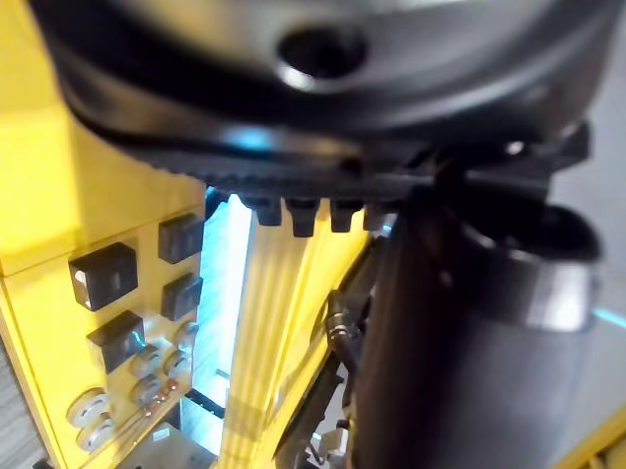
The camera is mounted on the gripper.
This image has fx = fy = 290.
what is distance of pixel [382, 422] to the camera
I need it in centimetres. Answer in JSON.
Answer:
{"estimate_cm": 6.2}
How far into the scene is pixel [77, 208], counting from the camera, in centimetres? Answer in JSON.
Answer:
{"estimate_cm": 62.7}
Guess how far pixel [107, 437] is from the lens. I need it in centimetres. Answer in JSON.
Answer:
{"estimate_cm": 85.6}
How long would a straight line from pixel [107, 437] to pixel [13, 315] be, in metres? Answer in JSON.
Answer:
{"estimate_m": 0.510}
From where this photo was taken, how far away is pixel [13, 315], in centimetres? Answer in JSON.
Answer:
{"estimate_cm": 59.2}
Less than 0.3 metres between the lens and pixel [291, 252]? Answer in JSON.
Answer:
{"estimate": true}
